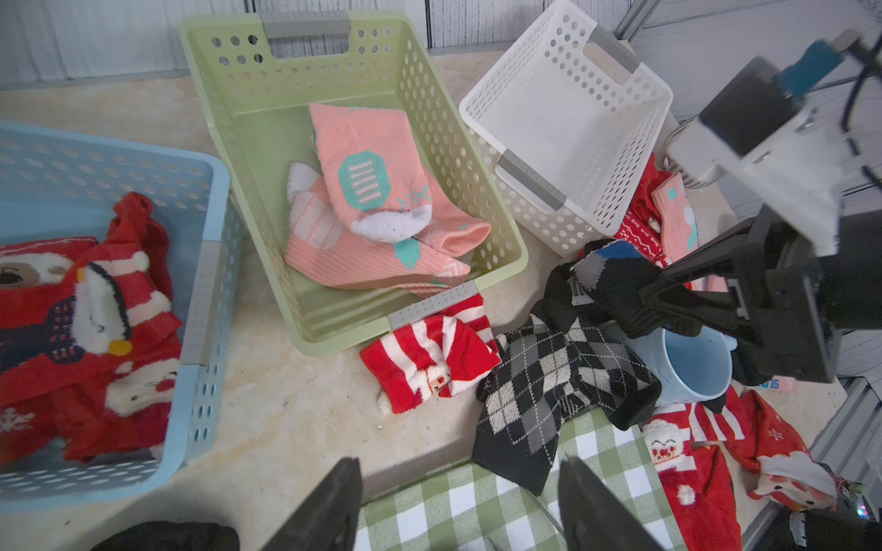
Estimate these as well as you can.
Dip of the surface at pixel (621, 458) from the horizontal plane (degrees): 7
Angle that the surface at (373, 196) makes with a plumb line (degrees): 67
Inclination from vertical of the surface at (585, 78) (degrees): 9
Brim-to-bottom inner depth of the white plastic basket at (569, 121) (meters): 0.077
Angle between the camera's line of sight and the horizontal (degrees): 64
